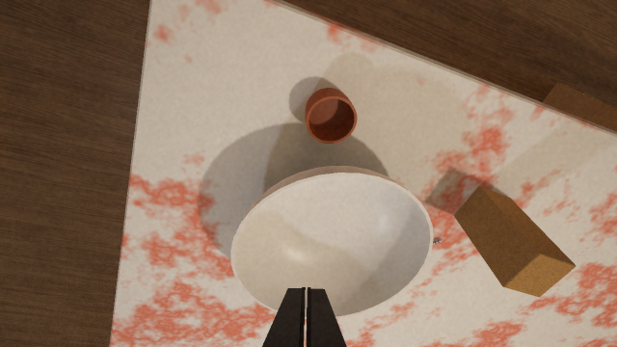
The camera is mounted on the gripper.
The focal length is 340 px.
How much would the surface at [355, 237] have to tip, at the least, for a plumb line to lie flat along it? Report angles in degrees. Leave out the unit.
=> 82
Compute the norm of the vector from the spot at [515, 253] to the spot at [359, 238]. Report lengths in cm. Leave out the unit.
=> 15.1
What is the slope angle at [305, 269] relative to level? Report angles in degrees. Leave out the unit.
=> 38
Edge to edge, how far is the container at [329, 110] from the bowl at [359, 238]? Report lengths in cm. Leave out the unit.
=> 1.9
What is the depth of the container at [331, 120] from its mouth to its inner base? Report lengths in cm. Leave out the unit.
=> 2.1
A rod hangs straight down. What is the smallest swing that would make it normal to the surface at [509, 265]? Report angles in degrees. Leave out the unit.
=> 90
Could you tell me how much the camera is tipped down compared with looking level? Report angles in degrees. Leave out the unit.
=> 57
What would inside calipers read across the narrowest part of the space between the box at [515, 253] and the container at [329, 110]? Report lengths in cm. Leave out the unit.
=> 16.8
